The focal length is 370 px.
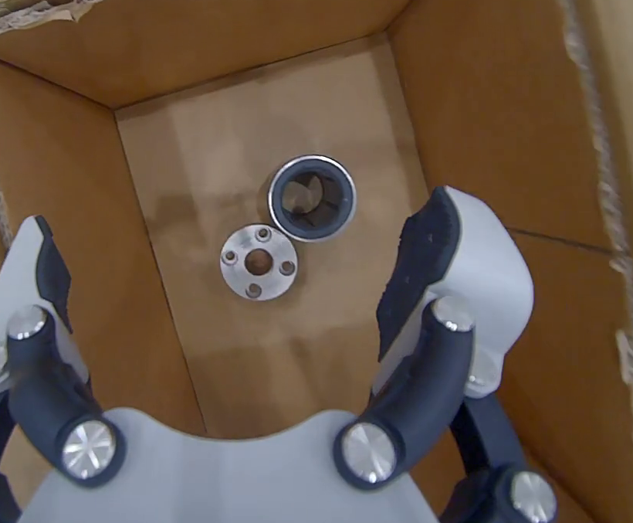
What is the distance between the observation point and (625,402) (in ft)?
0.58

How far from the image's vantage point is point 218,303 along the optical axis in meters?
0.29

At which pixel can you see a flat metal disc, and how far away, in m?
(258,262), 0.271 m

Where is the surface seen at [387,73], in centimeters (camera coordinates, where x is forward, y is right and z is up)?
(26.9, 5.3, 13.8)

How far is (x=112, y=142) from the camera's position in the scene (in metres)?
0.23

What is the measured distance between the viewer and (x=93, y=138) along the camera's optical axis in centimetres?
20.7

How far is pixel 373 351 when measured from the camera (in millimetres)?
318

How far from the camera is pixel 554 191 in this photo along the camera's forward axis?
0.17 metres

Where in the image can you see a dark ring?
(312, 196)

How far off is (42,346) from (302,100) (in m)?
0.24

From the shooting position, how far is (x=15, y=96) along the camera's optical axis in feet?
0.44

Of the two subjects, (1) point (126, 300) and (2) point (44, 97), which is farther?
(1) point (126, 300)

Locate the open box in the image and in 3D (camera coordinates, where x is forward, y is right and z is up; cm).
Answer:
(479, 58), at (18.2, 8.1, 9.9)

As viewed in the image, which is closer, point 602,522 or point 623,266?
point 623,266

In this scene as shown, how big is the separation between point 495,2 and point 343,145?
13.8cm

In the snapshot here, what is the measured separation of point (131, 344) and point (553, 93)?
24.2cm

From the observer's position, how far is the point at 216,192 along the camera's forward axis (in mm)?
273

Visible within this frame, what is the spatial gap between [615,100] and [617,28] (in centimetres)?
2.4

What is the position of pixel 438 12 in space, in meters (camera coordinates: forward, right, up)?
(0.197, 0.069, 0.136)

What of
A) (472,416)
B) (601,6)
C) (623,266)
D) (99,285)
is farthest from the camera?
(99,285)
